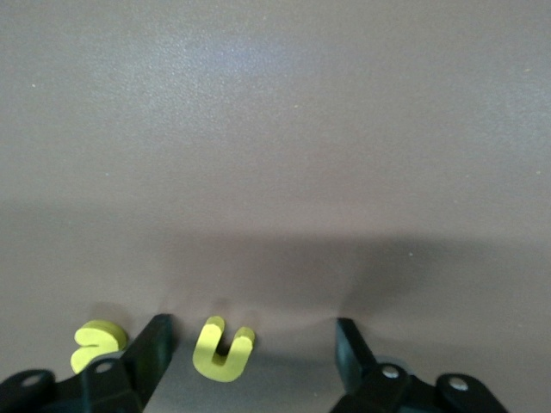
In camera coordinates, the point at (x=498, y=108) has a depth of 13 centimeters.
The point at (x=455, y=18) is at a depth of 13 centimeters.
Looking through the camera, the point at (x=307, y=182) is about 14 centimeters away.
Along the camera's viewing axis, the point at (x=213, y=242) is 14 centimeters out.
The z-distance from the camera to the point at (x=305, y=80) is 14 centimeters.
